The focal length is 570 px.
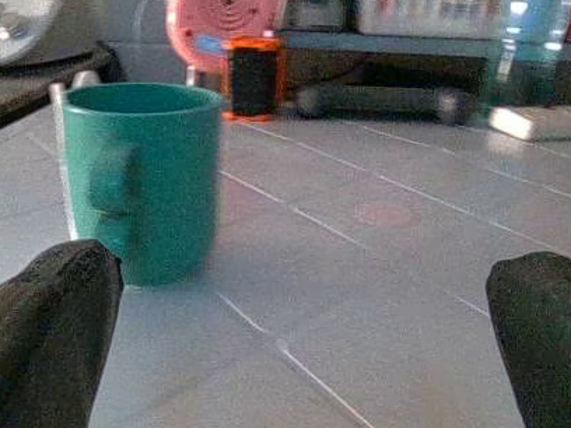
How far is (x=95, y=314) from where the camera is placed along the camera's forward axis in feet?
0.284

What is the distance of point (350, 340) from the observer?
261 mm

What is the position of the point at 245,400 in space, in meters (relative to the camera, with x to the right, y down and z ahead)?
(-0.016, 0.073, 0.216)

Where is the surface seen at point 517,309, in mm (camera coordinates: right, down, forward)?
(38, 16, 95)

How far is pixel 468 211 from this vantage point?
421 millimetres

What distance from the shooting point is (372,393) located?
22.7 centimetres

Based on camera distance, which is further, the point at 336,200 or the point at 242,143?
the point at 242,143

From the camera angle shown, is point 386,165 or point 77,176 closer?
point 77,176

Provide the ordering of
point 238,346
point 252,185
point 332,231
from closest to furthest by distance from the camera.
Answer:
1. point 238,346
2. point 332,231
3. point 252,185

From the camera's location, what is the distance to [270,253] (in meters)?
0.337

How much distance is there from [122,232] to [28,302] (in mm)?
189

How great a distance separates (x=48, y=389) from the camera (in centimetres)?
6.7

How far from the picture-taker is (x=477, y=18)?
28.12 inches

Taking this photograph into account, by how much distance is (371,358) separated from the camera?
0.249 metres

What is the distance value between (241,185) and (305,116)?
24.2 cm

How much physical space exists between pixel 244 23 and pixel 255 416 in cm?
56.0

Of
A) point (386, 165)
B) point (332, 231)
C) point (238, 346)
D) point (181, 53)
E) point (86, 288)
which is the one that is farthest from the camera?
point (181, 53)

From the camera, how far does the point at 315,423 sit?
0.209 meters

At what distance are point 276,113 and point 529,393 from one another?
0.590 m

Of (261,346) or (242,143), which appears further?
(242,143)

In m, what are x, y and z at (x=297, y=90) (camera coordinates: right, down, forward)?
(0.012, -0.141, 0.656)

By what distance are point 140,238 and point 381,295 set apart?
12.9 cm

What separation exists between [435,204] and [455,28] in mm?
376
